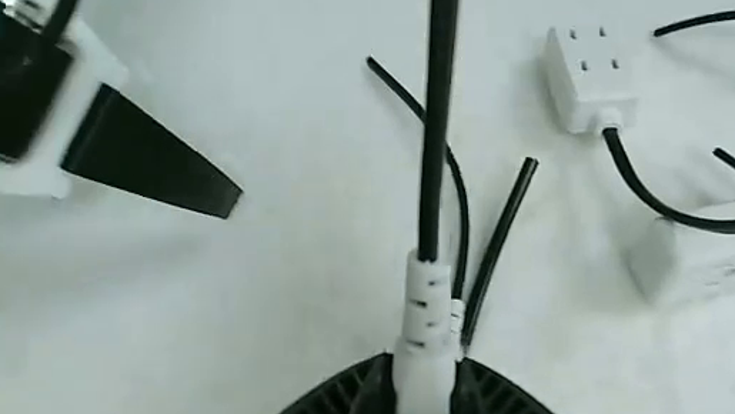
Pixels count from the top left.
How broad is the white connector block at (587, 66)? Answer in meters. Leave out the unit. 0.033
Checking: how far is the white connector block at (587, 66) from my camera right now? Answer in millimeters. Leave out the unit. 246
